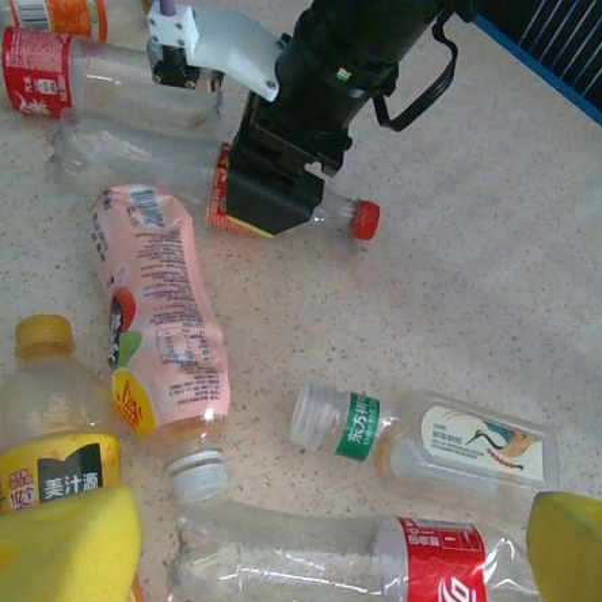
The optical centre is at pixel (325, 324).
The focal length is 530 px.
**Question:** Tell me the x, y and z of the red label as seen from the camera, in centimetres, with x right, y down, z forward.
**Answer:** (5.9, 13.0, 26.4)

